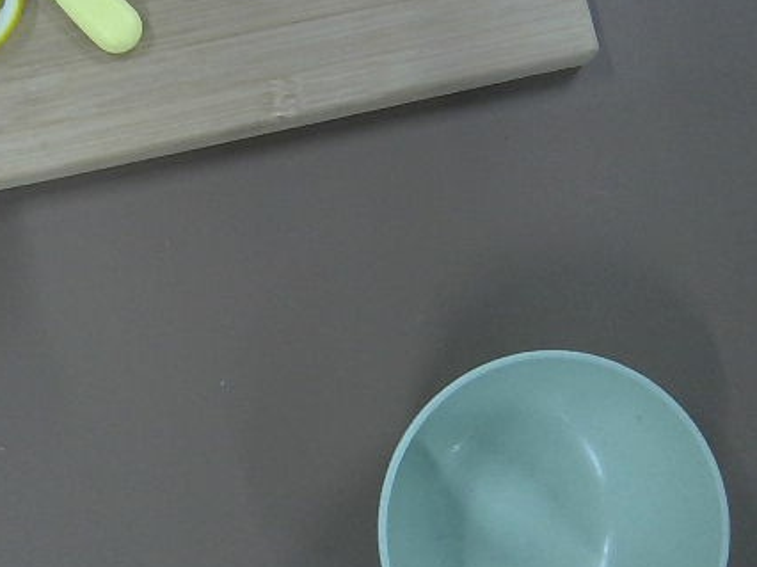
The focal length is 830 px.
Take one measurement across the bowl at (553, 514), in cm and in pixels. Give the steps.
Real size ≈ 13.6 cm
Edge pixels: (379, 531), (729, 531)
Apparent size = 729 - 379 = 350 px
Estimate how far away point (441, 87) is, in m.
0.364
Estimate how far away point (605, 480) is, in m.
0.364
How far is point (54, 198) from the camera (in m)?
0.367
